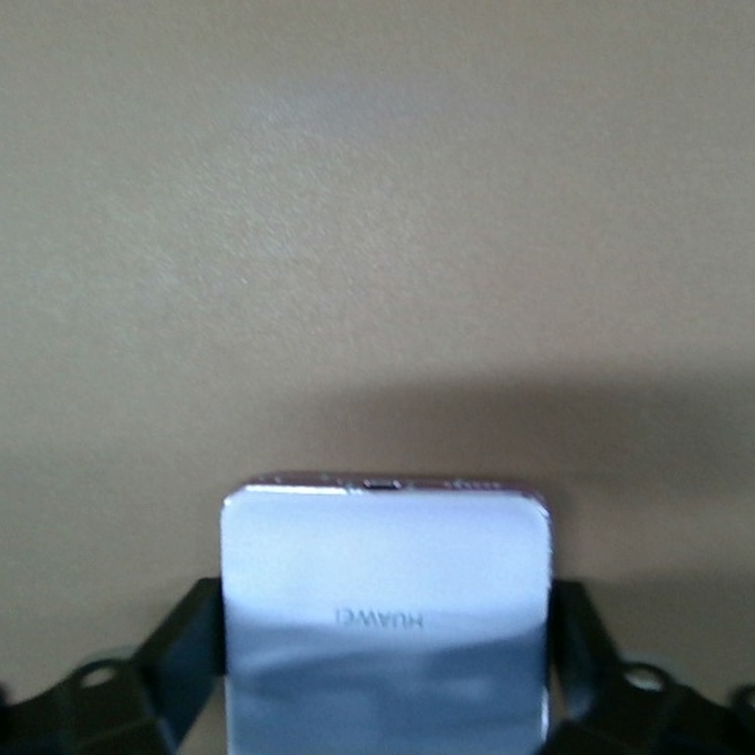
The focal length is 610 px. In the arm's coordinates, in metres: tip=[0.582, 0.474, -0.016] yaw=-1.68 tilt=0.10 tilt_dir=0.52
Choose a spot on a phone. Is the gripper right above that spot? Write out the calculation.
Phone: pixel (387, 623)
Where the gripper would land: (398, 601)
Offset right in the image ≈ 0.001 m
Offset up in the image ≈ 0.007 m, ignoring height (the point only appears below the landing spot because of the viewpoint)
Image right, in the arm's axes = (cos(yaw), sin(yaw)) = (cos(-1.68), sin(-1.68)) = (-0.109, -0.994)
Image up, in the arm's axes = (-sin(yaw), cos(yaw)) = (0.994, -0.109)
Move = offset right × image right + offset up × image up = 0.001 × (-0.109, -0.994) + 0.007 × (0.994, -0.109) = (0.007, -0.002) m
Goal = tip + move = (0.582, 0.474) + (0.007, -0.002) = (0.589, 0.472) m
Length of the move = √(0.007² + (-0.002)²) = 0.007 m
Lined up (within 0.02 m)? 0.007 < 0.02, so yes
